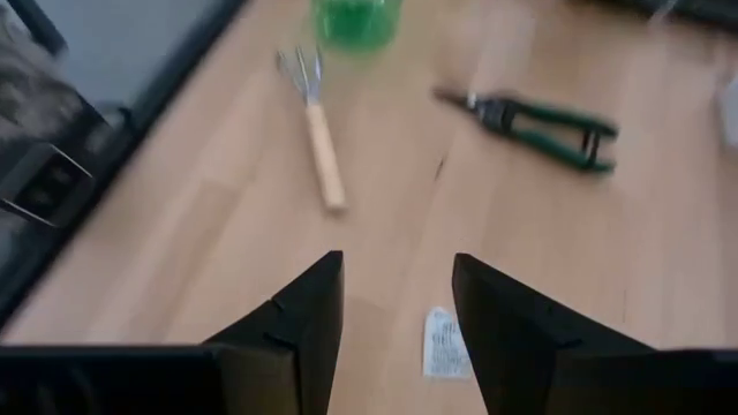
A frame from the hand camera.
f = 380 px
Teleop here — fingers closer to the small white tag or the rake? -> The small white tag
What's the spacing between the jaw tips and the shears? -> Around 28.5 centimeters
